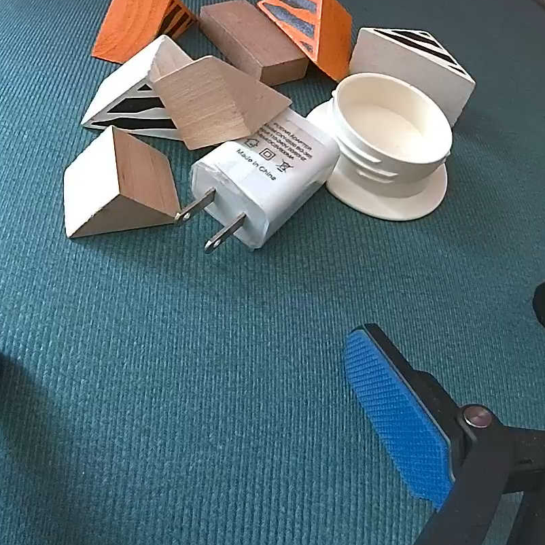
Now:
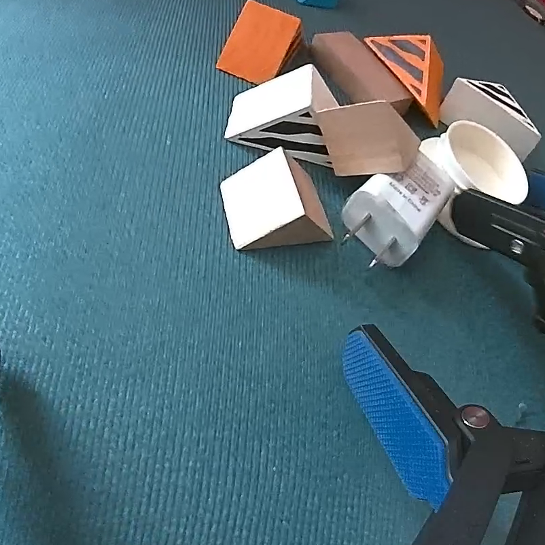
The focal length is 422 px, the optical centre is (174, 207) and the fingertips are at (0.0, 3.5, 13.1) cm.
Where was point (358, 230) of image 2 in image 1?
[206, 208]
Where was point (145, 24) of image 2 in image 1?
[36, 24]
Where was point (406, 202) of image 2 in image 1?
[255, 170]
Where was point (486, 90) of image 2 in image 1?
[400, 37]
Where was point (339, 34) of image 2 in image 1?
[230, 3]
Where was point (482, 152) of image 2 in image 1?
[397, 107]
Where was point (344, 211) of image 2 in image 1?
[193, 188]
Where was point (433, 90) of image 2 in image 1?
[332, 45]
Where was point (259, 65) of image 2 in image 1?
[131, 46]
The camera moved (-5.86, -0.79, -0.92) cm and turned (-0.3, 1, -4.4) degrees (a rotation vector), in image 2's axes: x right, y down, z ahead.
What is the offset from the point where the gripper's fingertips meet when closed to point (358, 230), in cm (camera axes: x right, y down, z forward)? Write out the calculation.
Same point in image 1: (206, 208)
Lens distortion: too large to triangulate
Estimated depth ≈ 13.9 cm
Right of the camera ≈ 6.5 cm
Down from the camera ≈ 0.8 cm
Offset = (right, down, depth) − fingertips = (6.5, 0.8, 13.9) − (0.0, 3.5, 13.1) = (6.5, -2.7, 0.8) cm
Would the fingertips close on that exact spot? no
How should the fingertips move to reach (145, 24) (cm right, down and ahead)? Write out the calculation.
Same point in image 1: (36, 24)
Lens distortion: too large to triangulate
Estimated depth ≈ 22.7 cm
Right of the camera ≈ -1.7 cm
Down from the camera ≈ -10.6 cm
Offset = (right, down, depth) − fingertips = (-1.7, -10.6, 22.7) − (0.0, 3.5, 13.1) = (-1.7, -14.1, 9.6) cm
Would the fingertips close on that exact spot? no
